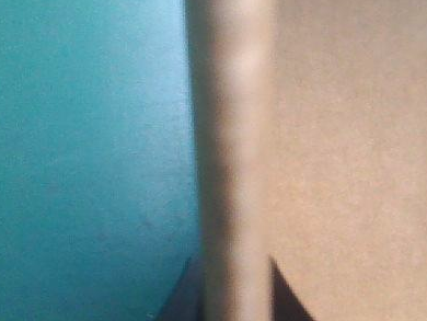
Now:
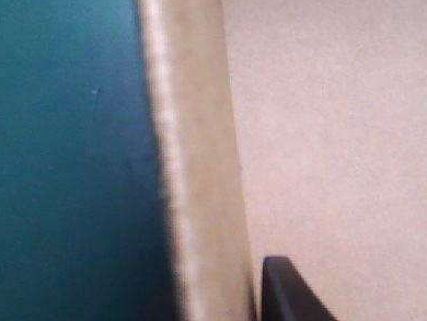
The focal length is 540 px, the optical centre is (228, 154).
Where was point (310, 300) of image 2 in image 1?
on the gripper
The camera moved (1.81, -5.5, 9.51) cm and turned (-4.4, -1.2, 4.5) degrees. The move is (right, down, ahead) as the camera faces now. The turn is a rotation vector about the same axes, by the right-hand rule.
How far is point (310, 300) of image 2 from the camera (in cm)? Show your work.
Same point in image 1: it moves with the camera, so can't triangulate
Depth by eye ≈ 9.5 cm
